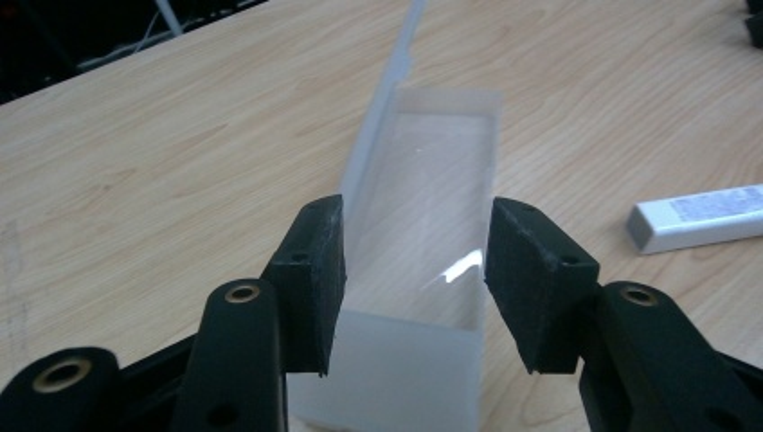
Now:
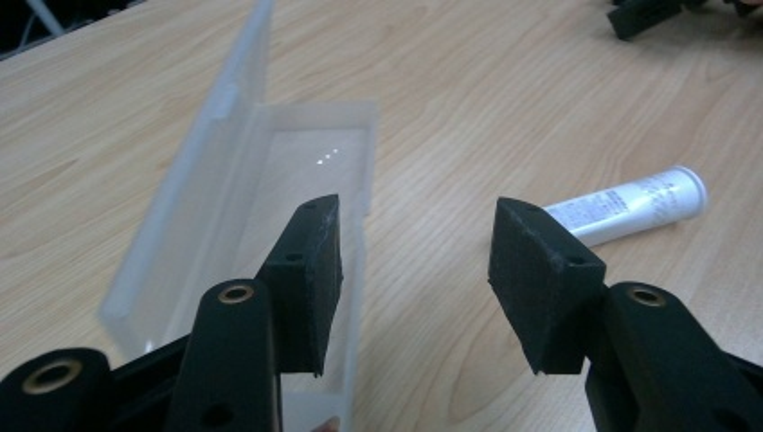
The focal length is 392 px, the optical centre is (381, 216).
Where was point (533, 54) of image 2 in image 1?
[657, 59]
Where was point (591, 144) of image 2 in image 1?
[720, 147]
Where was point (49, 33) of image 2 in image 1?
[168, 26]
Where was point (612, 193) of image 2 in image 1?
[752, 190]
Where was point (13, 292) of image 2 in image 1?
[182, 224]
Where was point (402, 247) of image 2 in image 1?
hidden
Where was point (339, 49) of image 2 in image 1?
[458, 45]
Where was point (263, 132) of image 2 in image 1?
[389, 113]
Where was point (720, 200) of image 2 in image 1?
out of view
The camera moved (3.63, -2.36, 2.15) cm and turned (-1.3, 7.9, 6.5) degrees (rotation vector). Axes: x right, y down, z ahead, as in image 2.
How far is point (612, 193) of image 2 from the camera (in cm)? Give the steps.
In image 1: (752, 190)
Lens distortion: small
Without the rotation = (752, 190) rotated by (1.3, -7.9, -6.5) degrees = (657, 150)
Parallax in x = 657 - 612 = 45 px
Pixels from centre = 657 - 381 = 276 px
Depth = (focal length * move right - pixels from centre * move ahead) / parallax = (392 * 3.63 - 276 * 2.15) / 45 = (1422.96 - 593.4) / 45 = 829.56 / 45 = 18.4 cm
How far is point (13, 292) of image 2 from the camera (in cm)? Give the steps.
In image 1: (182, 224)
Lens distortion: small
Without the rotation = (182, 224) rotated by (1.3, -7.9, -6.5) degrees = (111, 243)
Parallax in x = 111 - 13 = 98 px
Pixels from centre = 111 - 381 = -270 px
Depth = (focal length * move right - pixels from centre * move ahead) / parallax = (392 * 3.63 - (-270) * 2.15) / 98 = (1422.96 - (-580.5)) / 98 = 2003.46 / 98 = 20.4 cm
